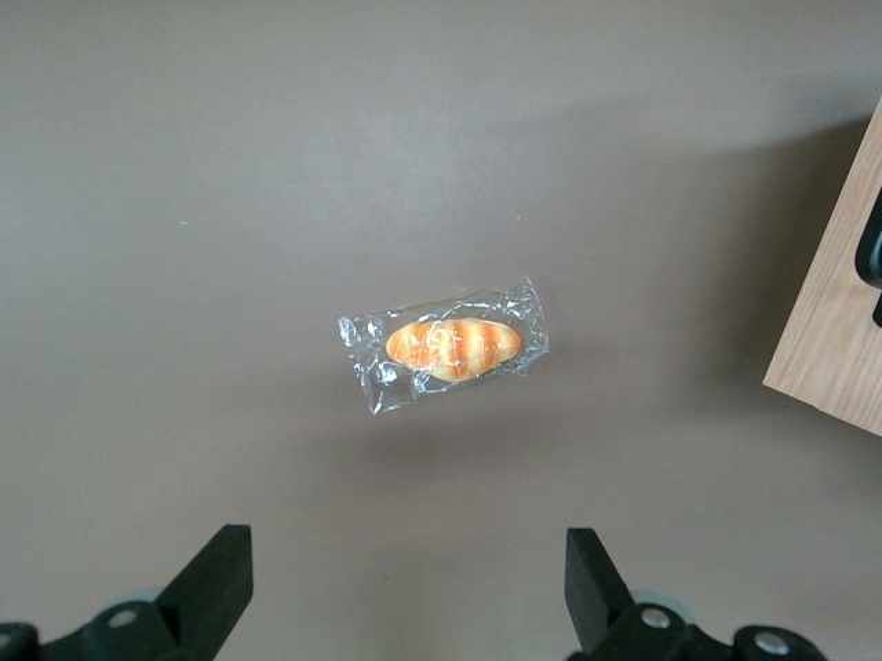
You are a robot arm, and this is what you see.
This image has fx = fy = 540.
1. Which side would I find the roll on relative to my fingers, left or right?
Right
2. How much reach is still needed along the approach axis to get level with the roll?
342 mm
